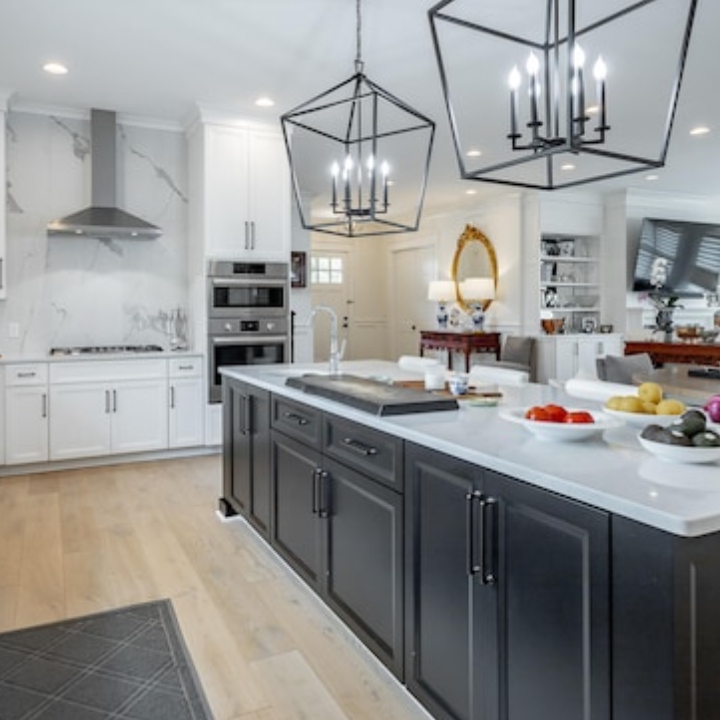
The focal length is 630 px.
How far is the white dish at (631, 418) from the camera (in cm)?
172.9
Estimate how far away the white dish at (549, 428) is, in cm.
162.8
